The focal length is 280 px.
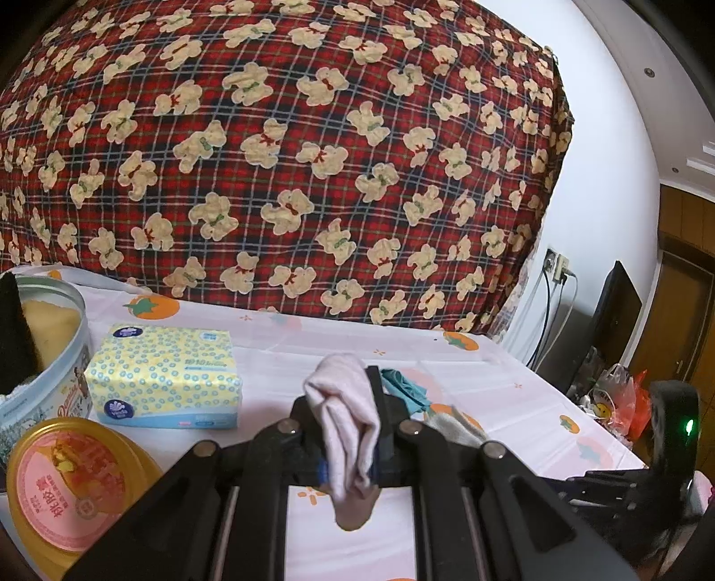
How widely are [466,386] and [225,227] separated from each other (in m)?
0.438

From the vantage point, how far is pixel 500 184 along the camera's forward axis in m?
0.512

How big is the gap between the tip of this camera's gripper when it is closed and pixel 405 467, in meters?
0.066

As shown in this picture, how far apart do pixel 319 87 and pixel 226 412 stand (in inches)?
17.01

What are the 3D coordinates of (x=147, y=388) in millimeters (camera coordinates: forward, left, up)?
(150, 145, -59)

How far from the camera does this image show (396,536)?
0.139 meters

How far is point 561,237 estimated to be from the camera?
66.3 centimetres

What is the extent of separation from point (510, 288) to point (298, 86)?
631 mm

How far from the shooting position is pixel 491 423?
0.299 meters

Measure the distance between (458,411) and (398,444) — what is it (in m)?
0.281

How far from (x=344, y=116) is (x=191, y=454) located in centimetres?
44.2

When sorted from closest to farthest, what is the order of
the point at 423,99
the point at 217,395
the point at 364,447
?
the point at 364,447
the point at 217,395
the point at 423,99

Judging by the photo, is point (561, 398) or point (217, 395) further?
point (561, 398)

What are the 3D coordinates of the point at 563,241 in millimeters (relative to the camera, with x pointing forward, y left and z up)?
(672, -697, 211)

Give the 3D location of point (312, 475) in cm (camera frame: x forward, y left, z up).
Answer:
(6.8, 1.1, -4.9)

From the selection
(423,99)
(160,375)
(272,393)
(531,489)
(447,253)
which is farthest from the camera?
(447,253)

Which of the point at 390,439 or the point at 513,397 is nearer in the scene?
the point at 390,439

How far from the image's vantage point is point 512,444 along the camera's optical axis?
0.856ft

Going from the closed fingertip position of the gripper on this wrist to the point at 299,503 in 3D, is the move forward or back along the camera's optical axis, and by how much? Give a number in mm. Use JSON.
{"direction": "forward", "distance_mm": 23}

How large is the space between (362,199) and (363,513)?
41.6 centimetres

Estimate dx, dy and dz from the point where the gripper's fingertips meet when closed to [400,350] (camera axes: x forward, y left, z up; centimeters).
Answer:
(32.5, -8.7, -4.1)

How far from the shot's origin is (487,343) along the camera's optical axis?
60.4 centimetres

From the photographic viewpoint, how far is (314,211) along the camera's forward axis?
1.295 ft

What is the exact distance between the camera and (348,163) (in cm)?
37.8

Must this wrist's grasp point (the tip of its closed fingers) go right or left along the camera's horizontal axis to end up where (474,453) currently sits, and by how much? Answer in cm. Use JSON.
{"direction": "right", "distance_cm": 3.9}

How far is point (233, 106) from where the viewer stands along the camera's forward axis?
28.5 cm
